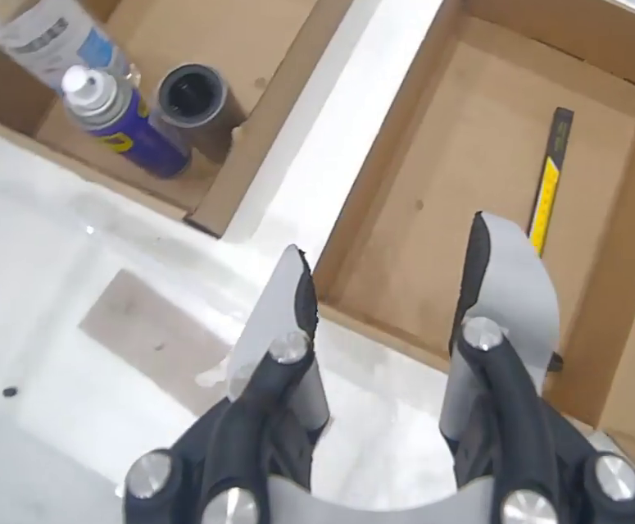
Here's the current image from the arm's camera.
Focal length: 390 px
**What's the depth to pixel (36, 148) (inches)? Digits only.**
12.0

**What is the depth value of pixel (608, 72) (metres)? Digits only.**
0.317

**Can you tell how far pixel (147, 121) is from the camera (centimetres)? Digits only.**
29.1

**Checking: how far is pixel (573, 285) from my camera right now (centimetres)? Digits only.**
29.8

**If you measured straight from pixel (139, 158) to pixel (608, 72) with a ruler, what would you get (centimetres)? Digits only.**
41.4

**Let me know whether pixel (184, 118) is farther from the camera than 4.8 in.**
yep

